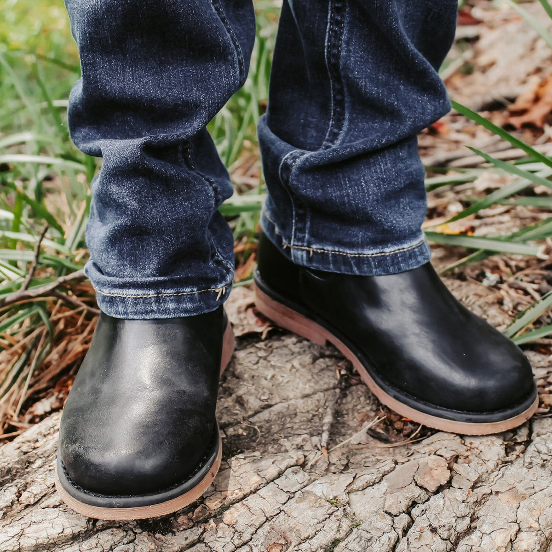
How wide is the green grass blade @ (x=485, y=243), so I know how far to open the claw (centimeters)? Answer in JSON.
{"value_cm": 0.8}
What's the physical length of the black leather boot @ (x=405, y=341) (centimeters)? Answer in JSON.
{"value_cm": 18.0}
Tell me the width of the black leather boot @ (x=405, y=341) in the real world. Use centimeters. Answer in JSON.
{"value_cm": 7.7}
